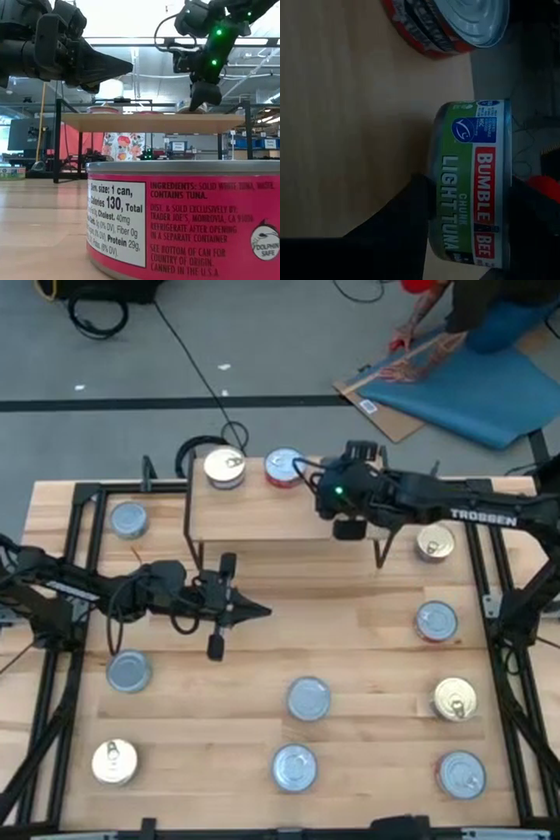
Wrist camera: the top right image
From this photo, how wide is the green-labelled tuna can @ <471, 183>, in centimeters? About 2.7 centimeters.
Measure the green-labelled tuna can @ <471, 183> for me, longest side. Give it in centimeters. close to 6.6 centimeters
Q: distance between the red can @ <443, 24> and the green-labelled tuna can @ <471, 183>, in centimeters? Straight line: 8.3 centimeters.
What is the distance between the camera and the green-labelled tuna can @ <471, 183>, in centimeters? Around 9.2 centimeters.
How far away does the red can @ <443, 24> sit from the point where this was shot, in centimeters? Roughly 12.8 centimeters from the viewpoint.
